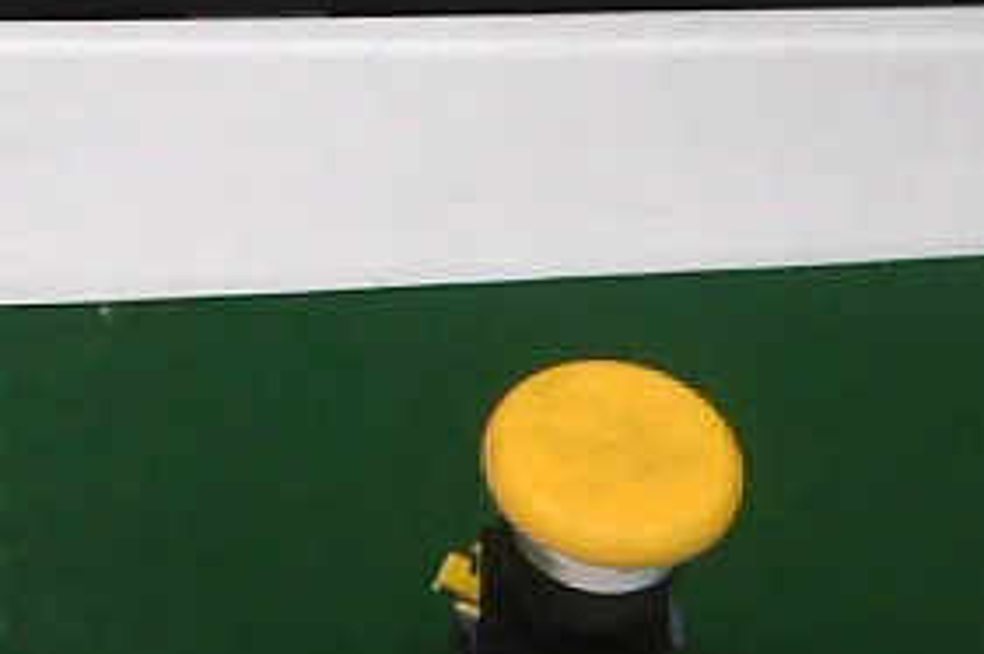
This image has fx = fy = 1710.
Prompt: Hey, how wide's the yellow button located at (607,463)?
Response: It measures about 38 millimeters.

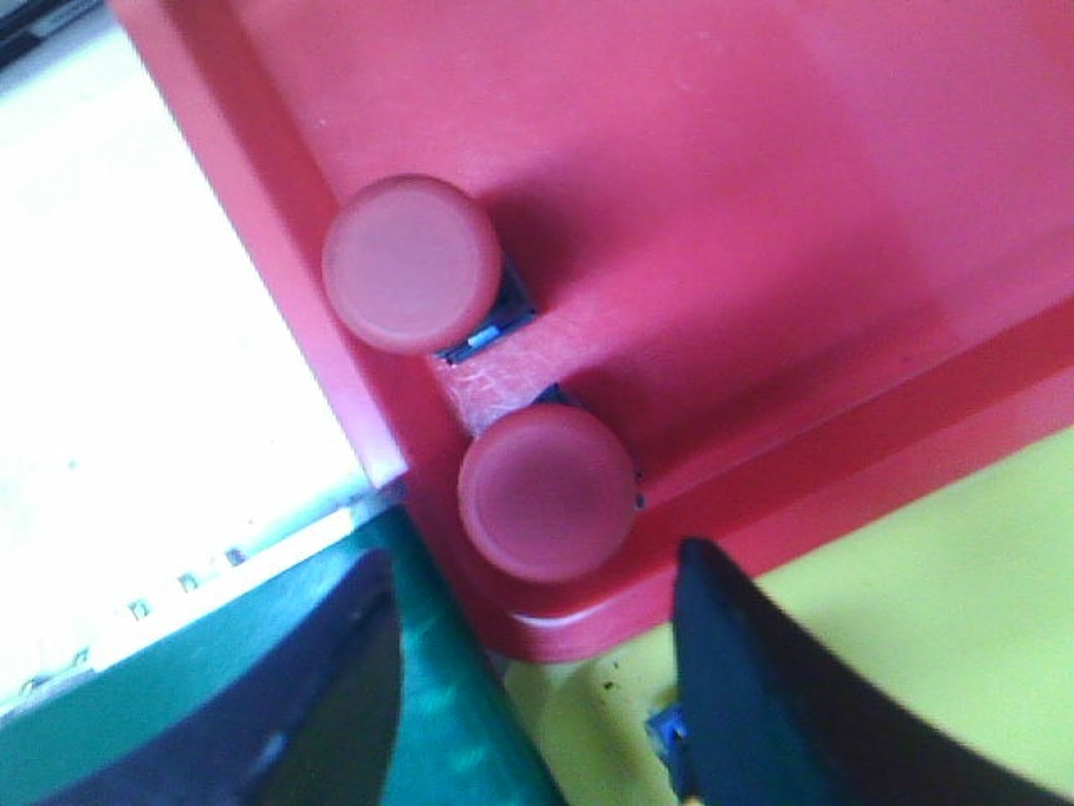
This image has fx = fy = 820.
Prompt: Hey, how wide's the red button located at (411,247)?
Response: It measures about 38 millimeters.

